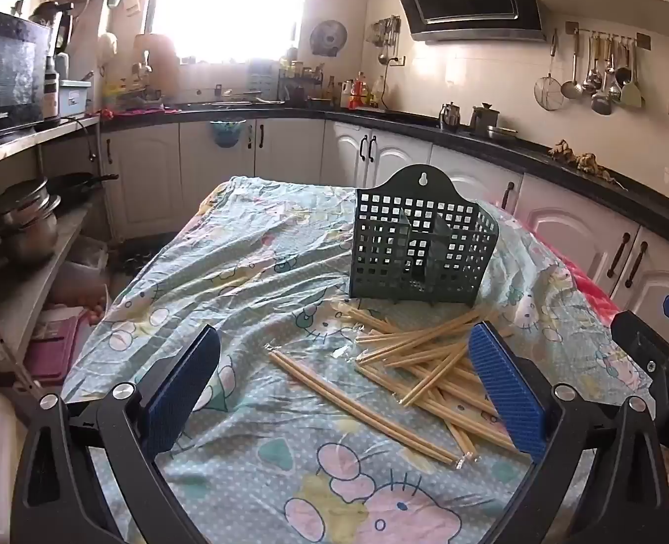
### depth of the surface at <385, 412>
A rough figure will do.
Its depth is about 24 cm.

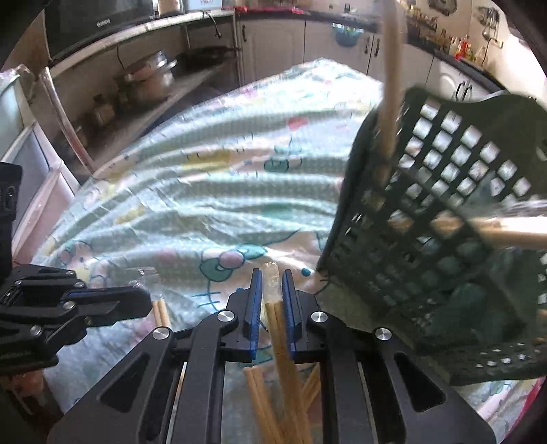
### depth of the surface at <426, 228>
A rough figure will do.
Its depth is about 6 cm.

